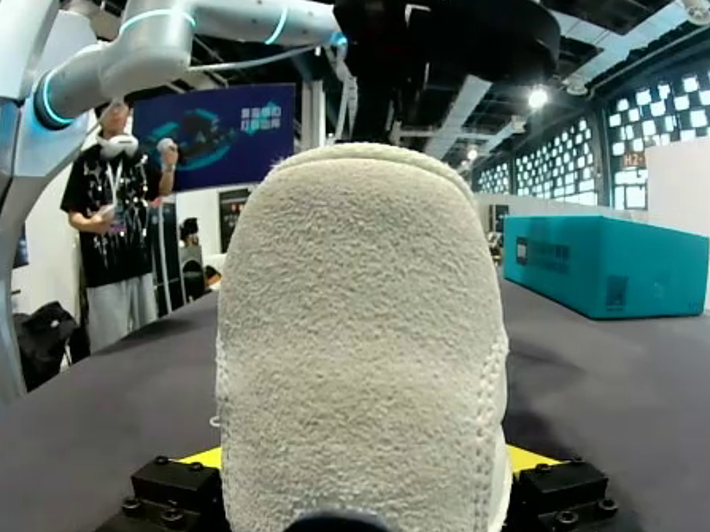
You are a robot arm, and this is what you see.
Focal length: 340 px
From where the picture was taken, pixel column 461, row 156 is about 7.17 meters away.
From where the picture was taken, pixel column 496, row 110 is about 6.37 meters away.
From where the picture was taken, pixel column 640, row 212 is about 4.36 meters away.
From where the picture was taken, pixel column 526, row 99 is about 5.76 meters away.
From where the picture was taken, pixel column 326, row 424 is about 0.05 meters away.
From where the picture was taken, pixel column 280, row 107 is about 1.82 meters away.
